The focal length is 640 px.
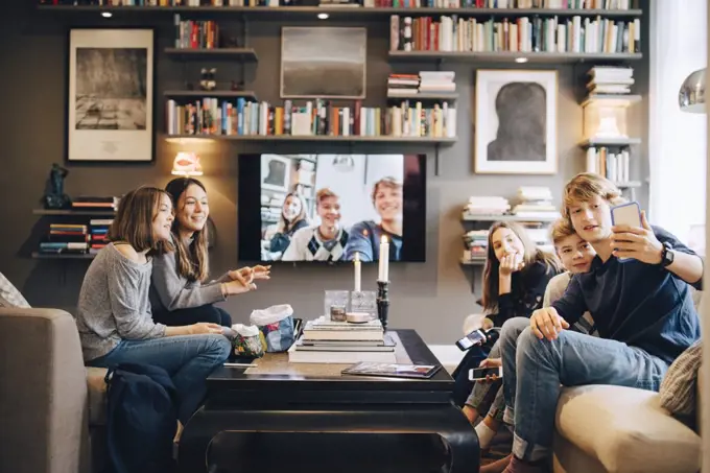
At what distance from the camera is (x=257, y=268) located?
2.69 m

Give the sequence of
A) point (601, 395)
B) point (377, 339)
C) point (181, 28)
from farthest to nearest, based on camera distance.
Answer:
point (181, 28) > point (377, 339) > point (601, 395)

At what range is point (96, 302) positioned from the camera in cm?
222

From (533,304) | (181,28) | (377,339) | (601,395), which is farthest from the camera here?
(181,28)

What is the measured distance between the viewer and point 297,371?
73.5 inches

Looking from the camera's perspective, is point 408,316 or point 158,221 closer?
point 158,221

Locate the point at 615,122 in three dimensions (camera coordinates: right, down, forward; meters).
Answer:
(1.74, -0.76, 4.29)

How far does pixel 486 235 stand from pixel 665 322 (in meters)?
2.24

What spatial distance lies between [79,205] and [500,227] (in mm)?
2735

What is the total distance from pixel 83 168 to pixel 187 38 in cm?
117

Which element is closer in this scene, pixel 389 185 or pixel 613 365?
pixel 613 365

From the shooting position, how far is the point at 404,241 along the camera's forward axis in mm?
4285

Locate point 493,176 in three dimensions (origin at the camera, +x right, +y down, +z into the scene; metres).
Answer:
(0.95, -0.41, 4.41)

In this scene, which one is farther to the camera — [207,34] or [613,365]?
[207,34]

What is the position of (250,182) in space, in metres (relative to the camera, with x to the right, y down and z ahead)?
(-0.71, -0.37, 4.32)

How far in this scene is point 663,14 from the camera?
4.06 metres

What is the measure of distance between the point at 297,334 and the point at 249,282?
0.99 feet

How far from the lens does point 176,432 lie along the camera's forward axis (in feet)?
6.98

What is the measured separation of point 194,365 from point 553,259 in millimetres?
1639

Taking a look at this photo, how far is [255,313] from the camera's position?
7.33 feet

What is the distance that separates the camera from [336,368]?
1.91 metres

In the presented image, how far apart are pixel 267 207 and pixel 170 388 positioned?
2.29 metres

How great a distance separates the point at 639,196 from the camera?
436cm
